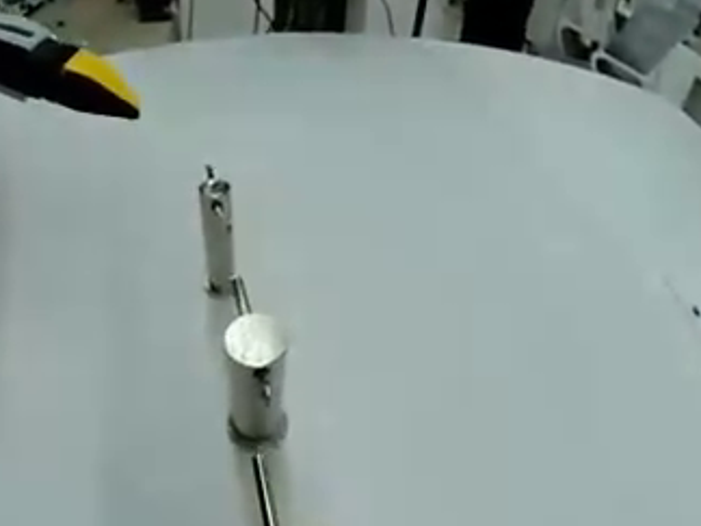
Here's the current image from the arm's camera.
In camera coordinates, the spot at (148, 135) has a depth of 32.7 cm.
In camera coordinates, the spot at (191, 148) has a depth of 31.7 cm.
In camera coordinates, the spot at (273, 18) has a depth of 190.9 cm.
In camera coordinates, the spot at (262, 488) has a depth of 15.4 cm.
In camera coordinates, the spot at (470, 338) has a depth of 23.0 cm.
